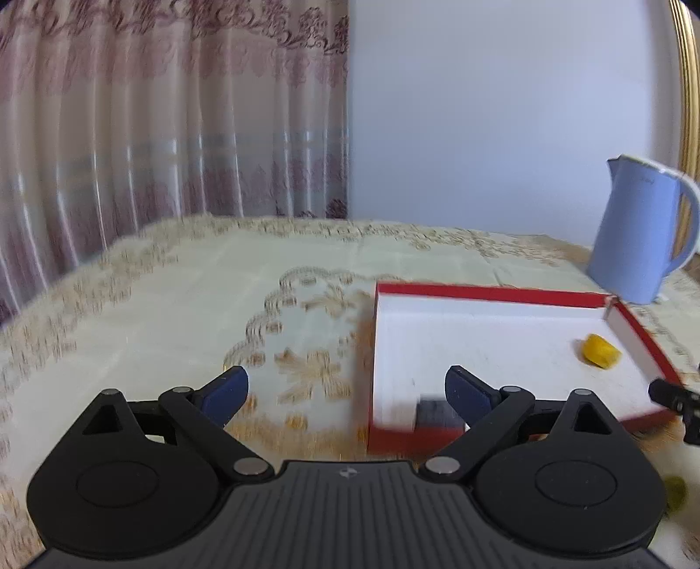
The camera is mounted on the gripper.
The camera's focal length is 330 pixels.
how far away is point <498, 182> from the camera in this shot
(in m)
Roughly 1.07 m from the viewpoint.

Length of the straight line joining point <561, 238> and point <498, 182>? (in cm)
About 32 cm, straight-line.

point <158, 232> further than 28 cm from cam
yes

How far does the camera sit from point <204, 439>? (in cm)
7 cm or so.

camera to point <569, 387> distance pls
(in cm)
Looks like 24 cm.

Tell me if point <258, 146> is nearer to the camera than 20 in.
no

